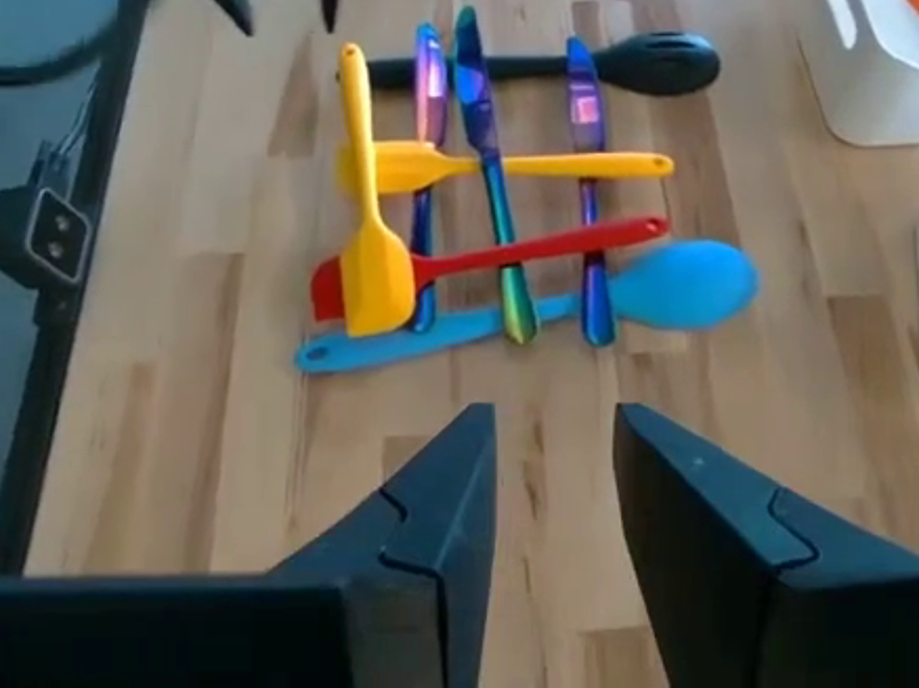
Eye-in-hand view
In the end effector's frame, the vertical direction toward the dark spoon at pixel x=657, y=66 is up.
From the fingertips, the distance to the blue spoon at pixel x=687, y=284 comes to 31.3 centimetres.
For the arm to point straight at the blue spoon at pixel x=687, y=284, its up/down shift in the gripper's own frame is 7.2 centimetres down.
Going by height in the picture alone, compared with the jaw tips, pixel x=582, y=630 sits lower.
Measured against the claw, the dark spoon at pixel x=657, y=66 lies right.
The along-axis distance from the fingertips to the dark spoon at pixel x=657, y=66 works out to 40.0 centimetres.
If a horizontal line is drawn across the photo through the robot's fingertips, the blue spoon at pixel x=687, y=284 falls above it.
